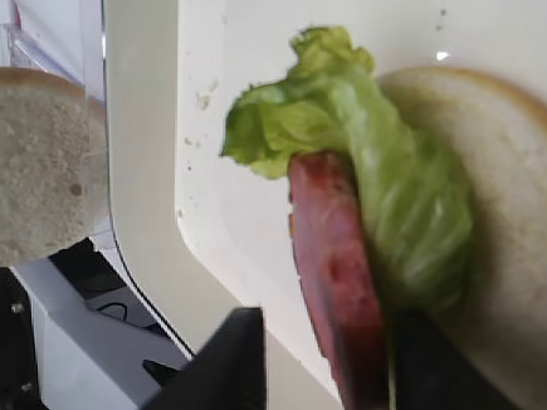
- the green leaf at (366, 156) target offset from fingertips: 0.3 in right, then 1.5 in up, then 0.4 in forward.
